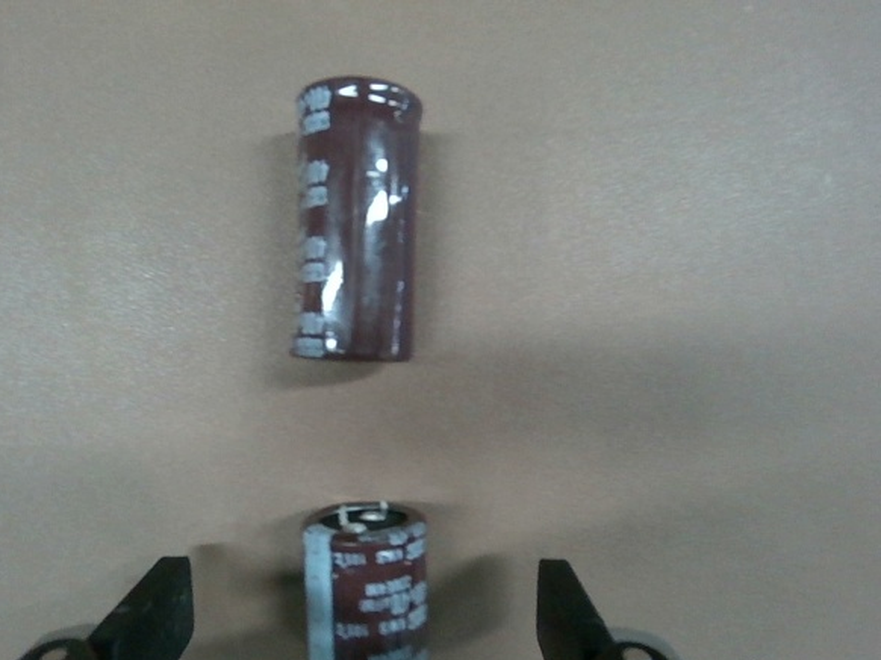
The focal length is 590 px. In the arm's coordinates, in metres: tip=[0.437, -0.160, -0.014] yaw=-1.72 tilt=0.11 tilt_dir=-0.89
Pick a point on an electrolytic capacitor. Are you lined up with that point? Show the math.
Electrolytic capacitor: pixel (367, 621)
Spot straight below the gripper: (364, 591)
Error right in the image ≈ 0.001 m
Error up in the image ≈ 0.006 m (measured parallel to the ground, though from here the point appears below the landing spot)
Image right, in the arm's axes = (cos(yaw), sin(yaw)) = (cos(-1.72), sin(-1.72)) = (-0.149, -0.989)
Image up, in the arm's axes = (-sin(yaw), cos(yaw)) = (0.989, -0.149)
Move = error right * image right + error up * image up = 0.001 * (-0.149, -0.989) + 0.006 * (0.989, -0.149) = (0.006, -0.002) m
New position = tip + move = (0.437, -0.160) + (0.006, -0.002) = (0.443, -0.162) m
Length of the move = sqrt(0.006^2 + (-0.002)^2) = 0.006 m
Lined up (within 0.02 m)? 0.006 < 0.02, so yes
